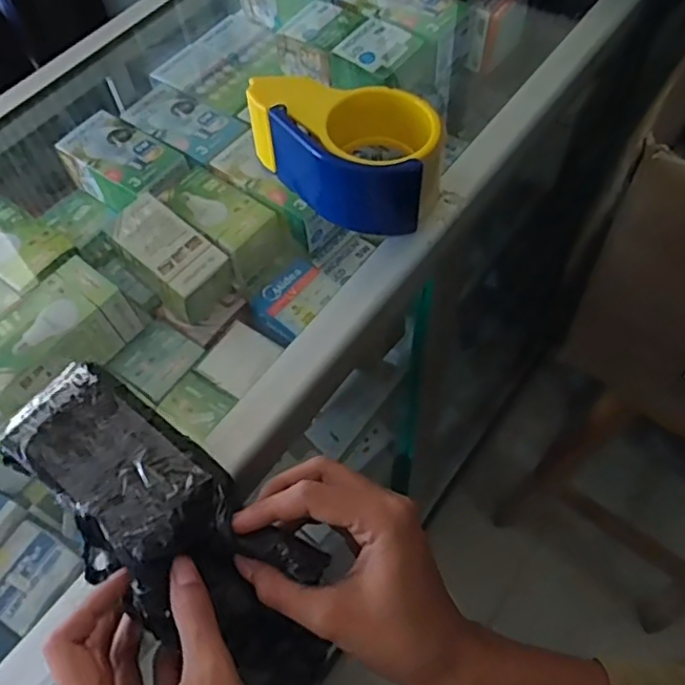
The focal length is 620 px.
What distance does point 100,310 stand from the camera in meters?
0.50

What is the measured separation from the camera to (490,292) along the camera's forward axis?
1.25 m

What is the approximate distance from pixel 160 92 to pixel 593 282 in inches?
19.81

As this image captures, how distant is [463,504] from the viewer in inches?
58.57

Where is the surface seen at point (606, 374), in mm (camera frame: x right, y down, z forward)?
(330, 40, 776)

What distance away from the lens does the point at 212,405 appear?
1.691 ft

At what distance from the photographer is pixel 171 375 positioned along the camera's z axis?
1.735 feet

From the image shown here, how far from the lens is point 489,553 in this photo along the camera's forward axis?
1.51 metres

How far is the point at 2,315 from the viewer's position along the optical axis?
19.82 inches

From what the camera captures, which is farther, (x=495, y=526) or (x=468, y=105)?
(x=495, y=526)

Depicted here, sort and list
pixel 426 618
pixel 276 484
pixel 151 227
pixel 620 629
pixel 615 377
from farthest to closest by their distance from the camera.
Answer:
pixel 620 629
pixel 615 377
pixel 151 227
pixel 276 484
pixel 426 618

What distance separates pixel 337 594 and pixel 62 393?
0.560 feet

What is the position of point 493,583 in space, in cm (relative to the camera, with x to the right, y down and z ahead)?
(37.1, 59.4, 153.0)

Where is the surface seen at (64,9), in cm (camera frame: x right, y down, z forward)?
(-55.9, -66.9, 124.9)

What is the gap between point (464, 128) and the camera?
67.4cm

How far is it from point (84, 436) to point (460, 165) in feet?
1.04

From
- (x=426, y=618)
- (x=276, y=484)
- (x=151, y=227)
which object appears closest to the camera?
(x=426, y=618)

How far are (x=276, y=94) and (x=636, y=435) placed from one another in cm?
134.6

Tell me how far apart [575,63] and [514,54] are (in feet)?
0.75

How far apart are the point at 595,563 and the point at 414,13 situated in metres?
1.23

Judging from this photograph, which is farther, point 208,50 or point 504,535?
point 504,535

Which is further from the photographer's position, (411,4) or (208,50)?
(208,50)

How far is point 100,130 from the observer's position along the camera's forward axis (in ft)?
2.00
